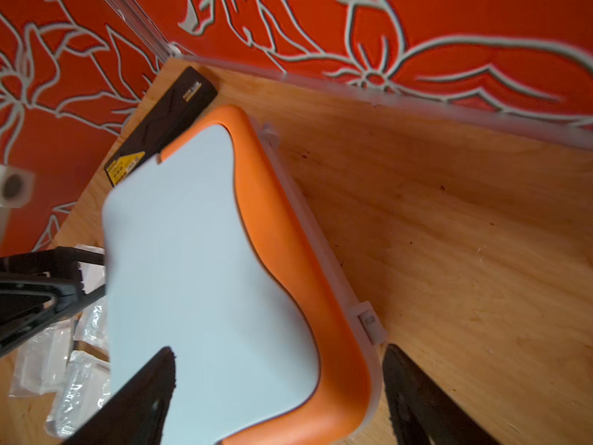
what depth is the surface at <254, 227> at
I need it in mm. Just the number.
155
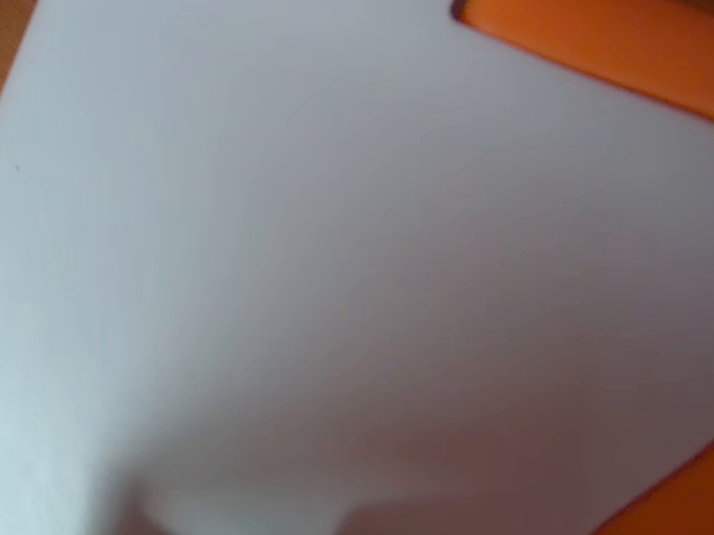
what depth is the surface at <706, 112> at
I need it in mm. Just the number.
102
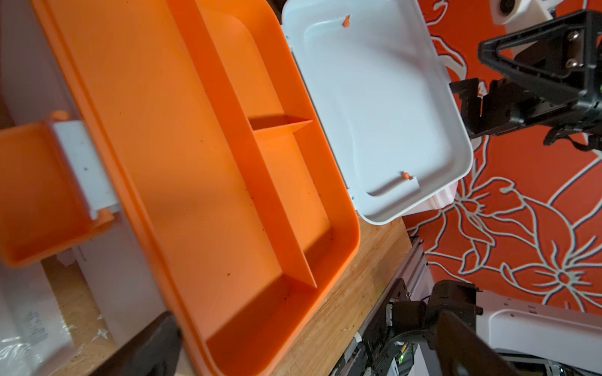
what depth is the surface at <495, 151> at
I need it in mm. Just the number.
566
